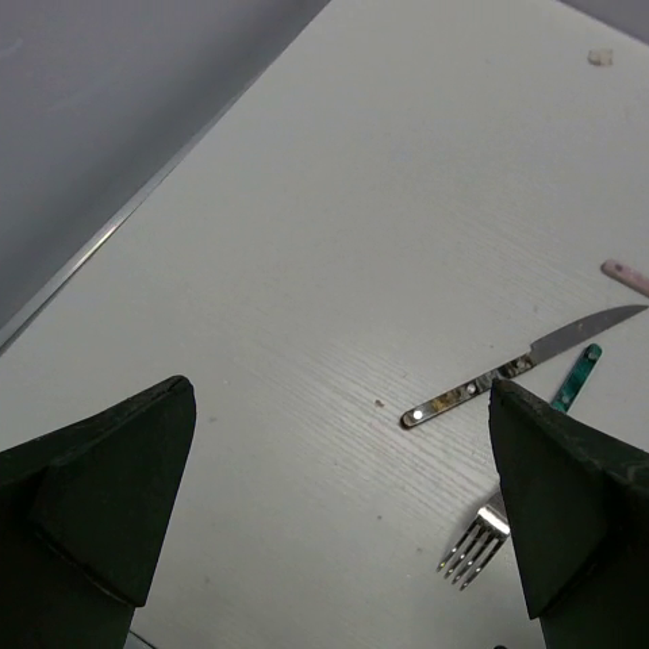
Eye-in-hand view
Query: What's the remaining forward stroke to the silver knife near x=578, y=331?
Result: roughly 18.8 cm
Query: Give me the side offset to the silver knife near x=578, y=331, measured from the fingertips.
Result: 18.0 cm to the right
